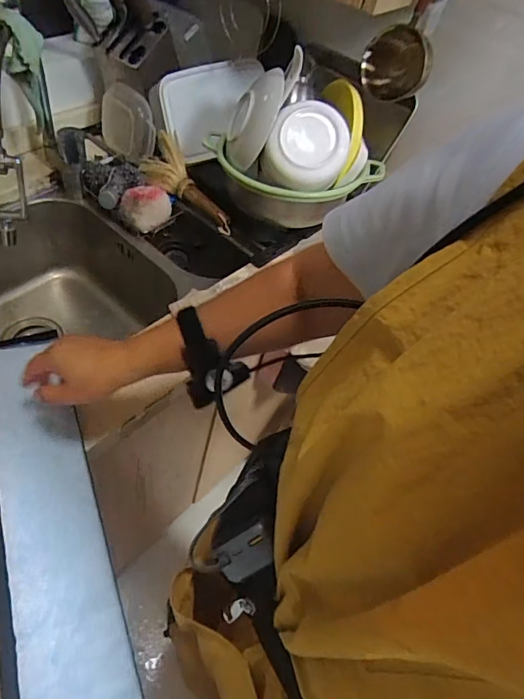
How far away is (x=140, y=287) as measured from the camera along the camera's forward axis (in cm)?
94.5

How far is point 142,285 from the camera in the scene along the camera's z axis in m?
0.946

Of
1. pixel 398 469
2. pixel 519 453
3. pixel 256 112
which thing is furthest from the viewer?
pixel 256 112

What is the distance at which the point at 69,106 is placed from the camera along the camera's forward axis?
0.864 meters

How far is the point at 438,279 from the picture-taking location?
0.802ft

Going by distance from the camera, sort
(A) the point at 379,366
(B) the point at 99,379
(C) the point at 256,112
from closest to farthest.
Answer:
(A) the point at 379,366 < (B) the point at 99,379 < (C) the point at 256,112

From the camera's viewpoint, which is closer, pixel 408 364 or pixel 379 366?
pixel 408 364

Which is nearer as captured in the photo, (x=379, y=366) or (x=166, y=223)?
(x=379, y=366)

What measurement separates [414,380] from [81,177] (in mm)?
775

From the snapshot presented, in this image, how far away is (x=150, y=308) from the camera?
2.904 feet

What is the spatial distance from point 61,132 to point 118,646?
756 millimetres

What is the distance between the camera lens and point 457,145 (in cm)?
25.6

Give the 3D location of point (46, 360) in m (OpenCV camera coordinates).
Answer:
(-0.221, 0.012, 0.454)

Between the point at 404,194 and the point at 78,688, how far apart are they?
17.93 inches

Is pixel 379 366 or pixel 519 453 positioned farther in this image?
pixel 379 366

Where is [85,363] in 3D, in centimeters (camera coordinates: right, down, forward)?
(-17.6, 1.4, 44.7)

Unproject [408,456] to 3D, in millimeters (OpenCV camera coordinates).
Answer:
(66, 49, 223)

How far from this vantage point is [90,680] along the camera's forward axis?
38.4 centimetres

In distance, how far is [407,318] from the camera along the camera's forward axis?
0.818 feet

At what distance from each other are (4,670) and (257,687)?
21.3 centimetres

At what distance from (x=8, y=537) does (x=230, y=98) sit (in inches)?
30.54

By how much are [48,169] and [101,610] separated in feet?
2.461

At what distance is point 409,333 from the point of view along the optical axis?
0.249 metres
